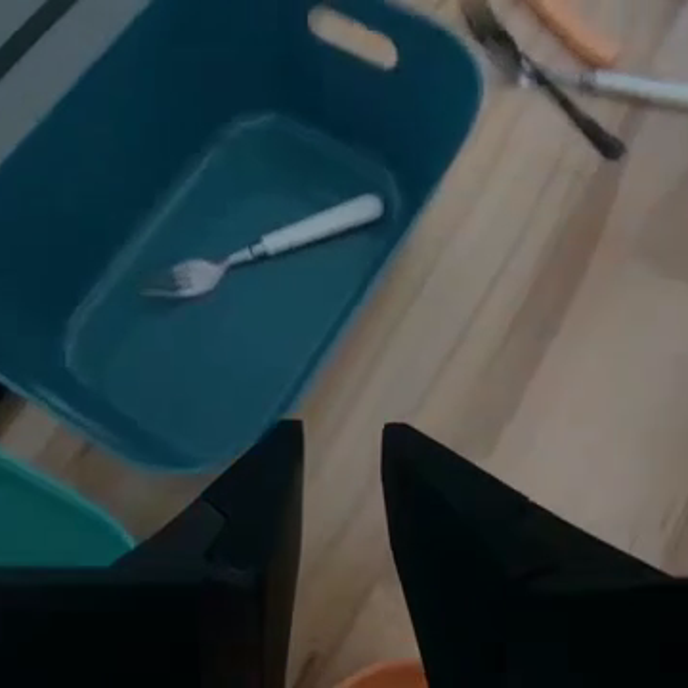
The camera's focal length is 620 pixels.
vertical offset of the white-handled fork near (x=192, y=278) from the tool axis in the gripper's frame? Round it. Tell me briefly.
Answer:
Go 0.04 meters down.
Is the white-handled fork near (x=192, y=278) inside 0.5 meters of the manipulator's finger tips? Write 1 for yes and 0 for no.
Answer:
1
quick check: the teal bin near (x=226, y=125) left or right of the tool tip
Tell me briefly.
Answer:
left
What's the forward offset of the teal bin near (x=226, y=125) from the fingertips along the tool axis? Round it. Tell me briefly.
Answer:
0.37 meters along the approach axis.
